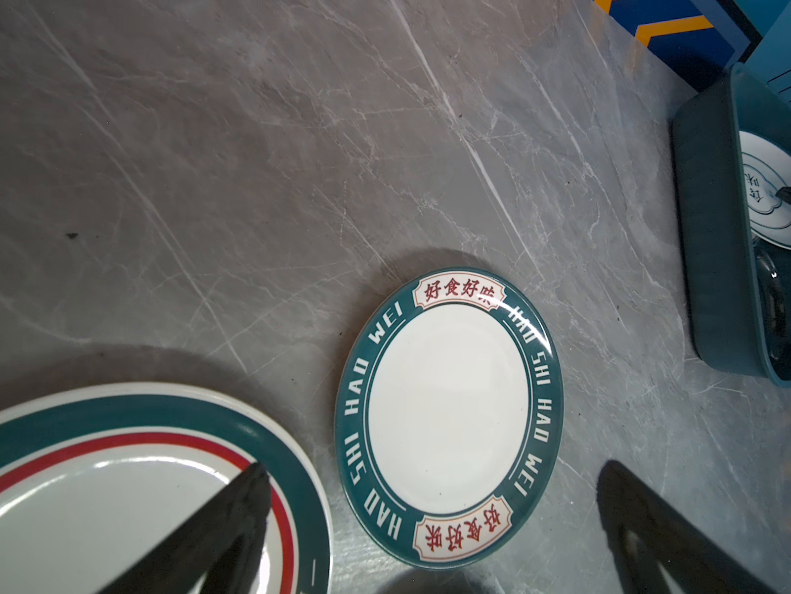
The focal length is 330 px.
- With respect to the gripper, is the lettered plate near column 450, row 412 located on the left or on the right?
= right
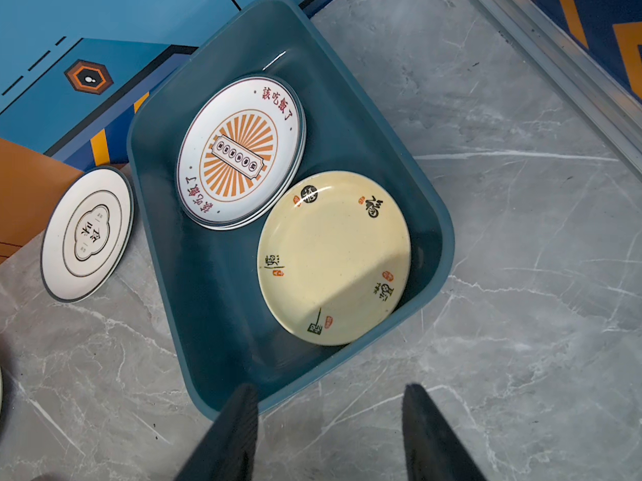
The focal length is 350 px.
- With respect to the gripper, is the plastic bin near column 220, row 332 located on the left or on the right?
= left
